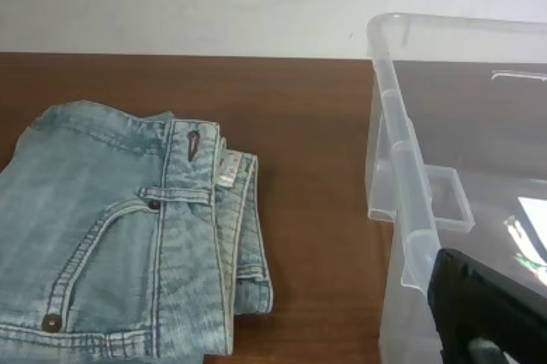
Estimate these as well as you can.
to avoid bumping into the container at (515, 139), should the gripper go left or right?
Answer: left
To head to the container at (515, 139), should the light blue jeans at (116, 242) move down or up in the image?
Answer: up
Would the fingertips move past the light blue jeans at (116, 242) with the gripper advancing 7cm? True or false?
Answer: False.
Moving the container at (515, 139) horizontally to reach the light blue jeans at (116, 242): right or left?
Answer: left
